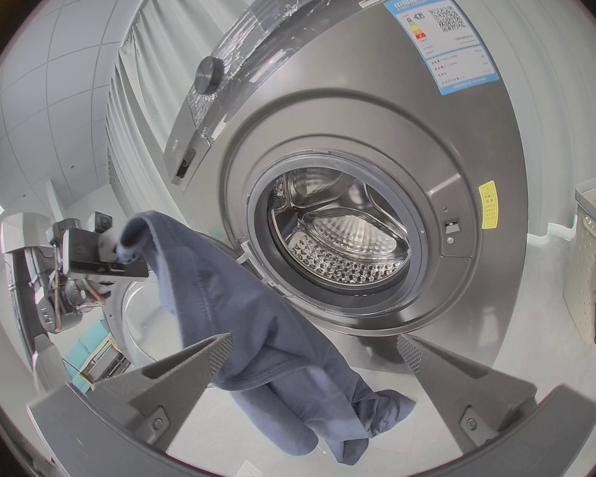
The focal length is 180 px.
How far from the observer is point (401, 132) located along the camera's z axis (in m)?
0.149

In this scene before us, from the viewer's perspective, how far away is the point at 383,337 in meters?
0.332

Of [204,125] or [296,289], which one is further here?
[296,289]

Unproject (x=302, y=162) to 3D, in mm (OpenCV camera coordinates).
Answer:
(5, -99, 222)

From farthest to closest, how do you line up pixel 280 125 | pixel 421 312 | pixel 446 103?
pixel 421 312 → pixel 280 125 → pixel 446 103

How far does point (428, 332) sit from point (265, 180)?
39.3 centimetres

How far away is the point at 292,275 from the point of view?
42.1 cm

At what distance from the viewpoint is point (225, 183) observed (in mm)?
326

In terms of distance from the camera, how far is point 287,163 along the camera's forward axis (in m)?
0.232

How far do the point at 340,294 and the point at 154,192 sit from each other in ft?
5.539

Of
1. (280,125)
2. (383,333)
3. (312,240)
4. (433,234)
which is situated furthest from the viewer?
(312,240)

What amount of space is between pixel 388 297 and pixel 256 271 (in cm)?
30.1

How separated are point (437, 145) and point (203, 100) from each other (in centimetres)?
32.8

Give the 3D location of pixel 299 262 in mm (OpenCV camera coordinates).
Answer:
(3, 62, 453)

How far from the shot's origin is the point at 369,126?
0.163m

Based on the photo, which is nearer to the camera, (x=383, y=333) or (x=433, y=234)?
(x=433, y=234)

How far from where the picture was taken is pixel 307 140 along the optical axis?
210 mm

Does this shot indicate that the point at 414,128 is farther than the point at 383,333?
No

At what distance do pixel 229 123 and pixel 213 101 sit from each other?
0.147 feet

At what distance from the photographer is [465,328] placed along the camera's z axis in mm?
211

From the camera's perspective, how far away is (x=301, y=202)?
62.8 cm

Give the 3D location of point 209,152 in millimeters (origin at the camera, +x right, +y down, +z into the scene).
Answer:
(-157, -153, 284)
